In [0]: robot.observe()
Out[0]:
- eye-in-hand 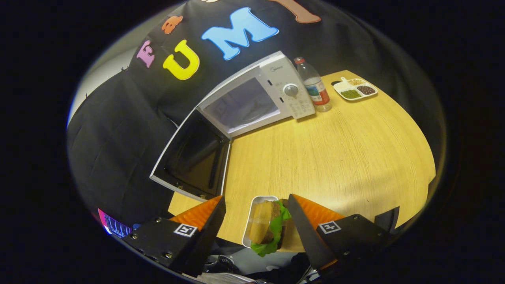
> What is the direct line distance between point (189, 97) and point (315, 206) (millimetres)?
Looks like 990 mm.
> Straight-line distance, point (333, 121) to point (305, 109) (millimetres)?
Roughly 97 mm in a straight line.
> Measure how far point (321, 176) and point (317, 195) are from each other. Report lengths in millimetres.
It comes to 52 mm.
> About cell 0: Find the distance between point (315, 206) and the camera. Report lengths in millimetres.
Estimated at 103 mm.
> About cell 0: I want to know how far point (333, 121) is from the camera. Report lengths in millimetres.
I'd say 326 mm.
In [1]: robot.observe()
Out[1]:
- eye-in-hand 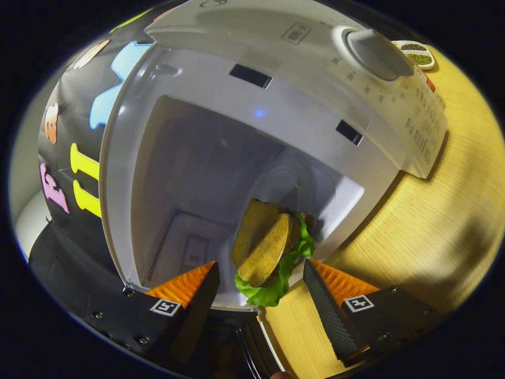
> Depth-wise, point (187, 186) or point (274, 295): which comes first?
Should be point (274, 295).
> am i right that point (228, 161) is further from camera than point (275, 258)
Yes.
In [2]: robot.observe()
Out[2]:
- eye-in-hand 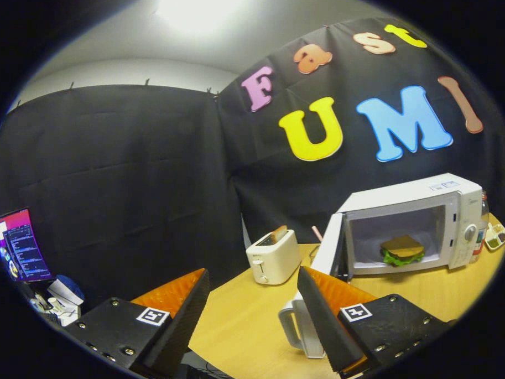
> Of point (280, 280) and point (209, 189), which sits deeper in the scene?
The farther one is point (209, 189).
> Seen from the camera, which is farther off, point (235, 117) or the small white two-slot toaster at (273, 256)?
I think point (235, 117).
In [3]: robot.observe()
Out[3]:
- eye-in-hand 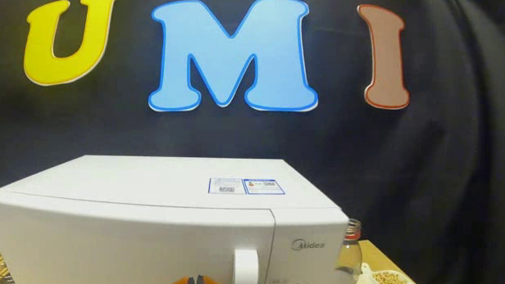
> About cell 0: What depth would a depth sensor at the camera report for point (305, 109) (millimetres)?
About 361 mm.
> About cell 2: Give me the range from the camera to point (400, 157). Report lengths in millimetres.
Looks like 513 mm.
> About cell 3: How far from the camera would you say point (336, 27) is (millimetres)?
I'd say 552 mm.
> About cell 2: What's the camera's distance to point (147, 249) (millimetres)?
The camera is 709 mm from point (147, 249).
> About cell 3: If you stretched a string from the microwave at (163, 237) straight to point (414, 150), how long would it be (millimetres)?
Roughly 624 mm in a straight line.
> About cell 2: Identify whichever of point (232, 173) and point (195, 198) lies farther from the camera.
Point (232, 173).
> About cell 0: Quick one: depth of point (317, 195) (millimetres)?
It's roughly 245 mm from the lens.
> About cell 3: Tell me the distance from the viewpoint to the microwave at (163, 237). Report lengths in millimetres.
I'd say 196 mm.
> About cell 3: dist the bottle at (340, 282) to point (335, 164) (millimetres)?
Around 350 mm.
